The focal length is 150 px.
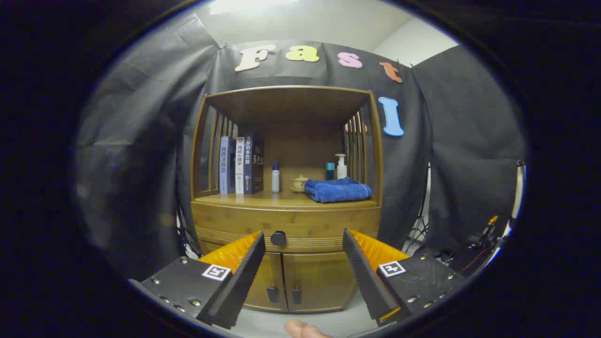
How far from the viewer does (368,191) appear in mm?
423

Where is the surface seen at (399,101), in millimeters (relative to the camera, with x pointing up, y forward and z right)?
(582, 782, 654)

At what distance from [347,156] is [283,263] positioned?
1.816 feet

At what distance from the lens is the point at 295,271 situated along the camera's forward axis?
36.3 cm

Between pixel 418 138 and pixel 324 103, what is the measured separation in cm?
73.2

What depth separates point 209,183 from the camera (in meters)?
0.465

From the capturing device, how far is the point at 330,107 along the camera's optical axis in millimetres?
522

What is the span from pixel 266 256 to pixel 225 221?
0.513 ft

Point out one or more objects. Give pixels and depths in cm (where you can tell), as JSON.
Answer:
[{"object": "wooden cabinet", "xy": [286, 220], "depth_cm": 35.6}, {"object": "round dark knob", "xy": [278, 238], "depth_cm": 32.0}, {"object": "countertop", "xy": [281, 201]}, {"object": "small white bottle", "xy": [275, 178], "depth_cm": 62.5}, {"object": "folded blue towel", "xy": [338, 190], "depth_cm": 40.5}, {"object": "lidded ceramic jar", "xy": [298, 183], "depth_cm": 61.0}]

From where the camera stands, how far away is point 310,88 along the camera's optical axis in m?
0.391

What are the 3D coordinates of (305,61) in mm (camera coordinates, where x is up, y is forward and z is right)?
(863, 740, 11)

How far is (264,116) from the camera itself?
2.023 ft

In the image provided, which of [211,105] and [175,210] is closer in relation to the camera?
[211,105]

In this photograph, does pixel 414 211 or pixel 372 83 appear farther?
pixel 414 211

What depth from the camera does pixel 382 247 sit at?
0.098 meters

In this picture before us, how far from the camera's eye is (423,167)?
800 millimetres

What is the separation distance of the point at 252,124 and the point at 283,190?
0.411 metres

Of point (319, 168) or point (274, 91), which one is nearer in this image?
point (274, 91)
